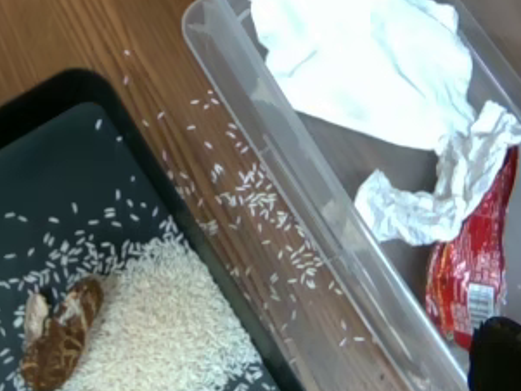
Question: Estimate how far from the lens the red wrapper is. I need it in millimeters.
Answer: 359 millimeters.

